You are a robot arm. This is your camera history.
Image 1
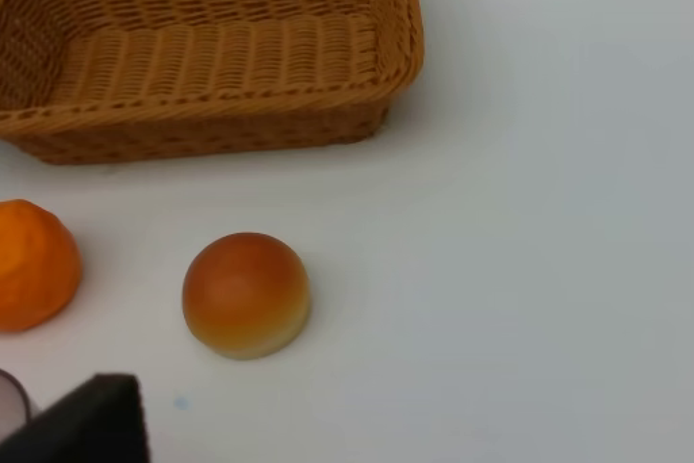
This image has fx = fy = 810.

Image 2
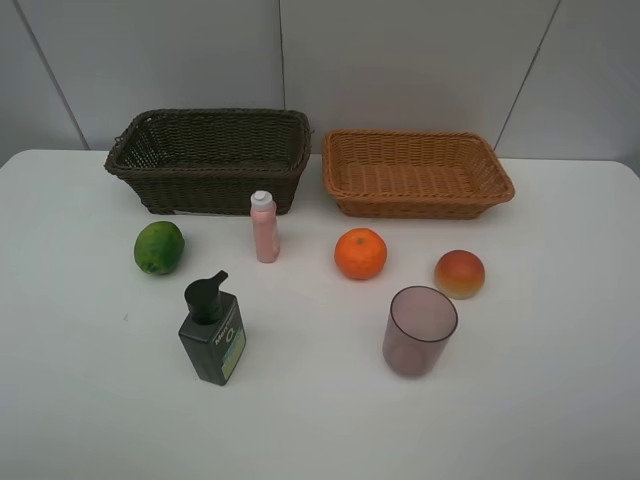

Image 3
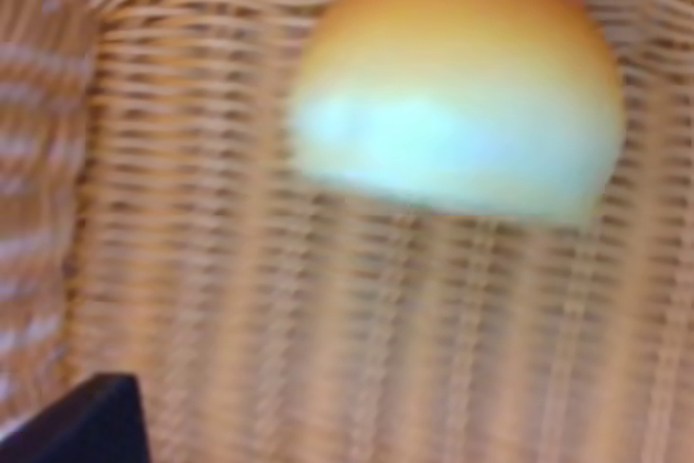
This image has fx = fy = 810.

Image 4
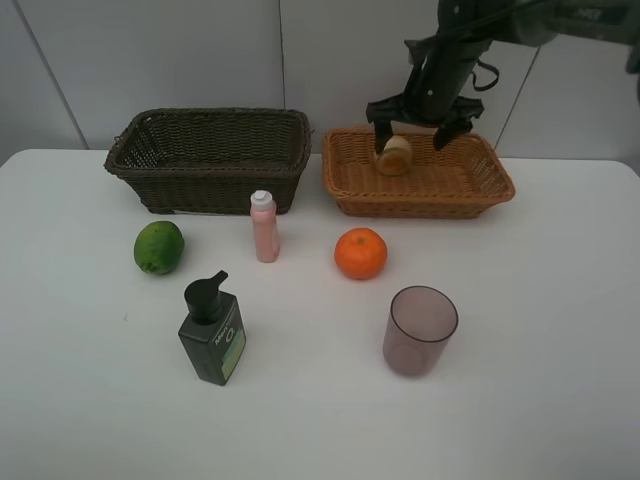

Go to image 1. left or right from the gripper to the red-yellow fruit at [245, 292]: left
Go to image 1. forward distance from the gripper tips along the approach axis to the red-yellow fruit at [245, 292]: 25.8 cm
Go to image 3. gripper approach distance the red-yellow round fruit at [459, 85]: 4.9 cm
